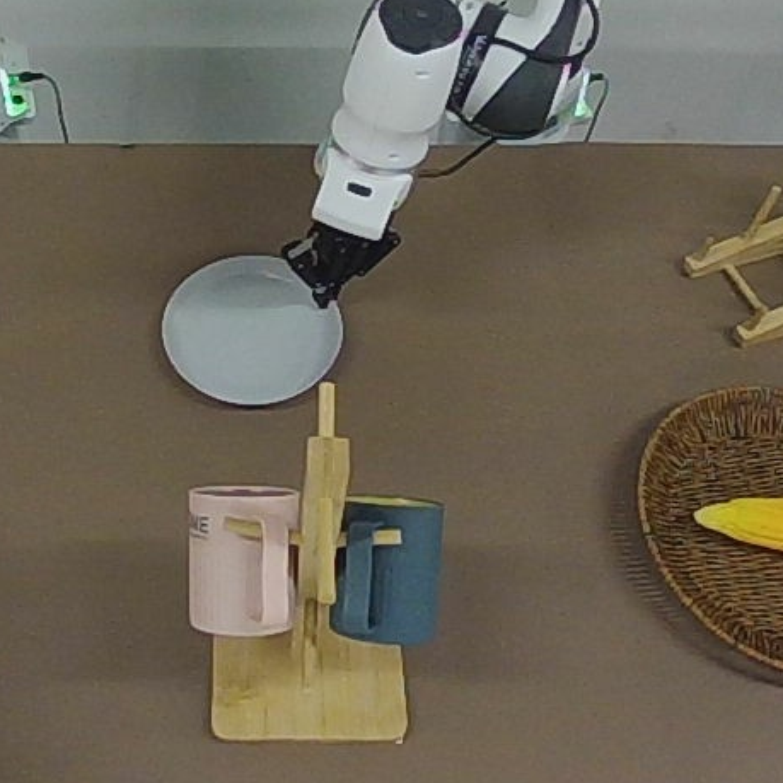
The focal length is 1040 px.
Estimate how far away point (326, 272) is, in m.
1.050
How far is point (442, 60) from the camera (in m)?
0.834
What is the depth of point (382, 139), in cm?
88.5
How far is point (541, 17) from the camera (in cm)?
89.2
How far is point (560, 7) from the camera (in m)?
0.886
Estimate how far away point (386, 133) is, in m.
0.877
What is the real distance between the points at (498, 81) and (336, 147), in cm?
14.9
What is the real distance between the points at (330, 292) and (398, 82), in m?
0.299
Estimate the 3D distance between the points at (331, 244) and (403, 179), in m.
0.119
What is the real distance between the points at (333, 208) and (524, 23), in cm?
23.3
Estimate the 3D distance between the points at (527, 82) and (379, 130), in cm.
13.6
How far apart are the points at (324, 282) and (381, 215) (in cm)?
16.5
